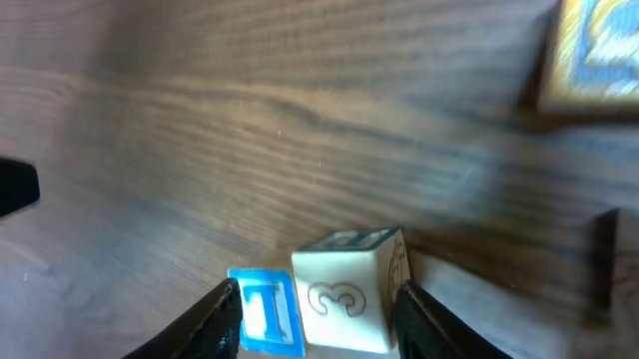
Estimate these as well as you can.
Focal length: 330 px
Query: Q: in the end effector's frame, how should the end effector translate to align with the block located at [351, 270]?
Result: Shift it 10mm right and 8mm up.
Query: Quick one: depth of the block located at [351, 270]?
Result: It's 93mm away.
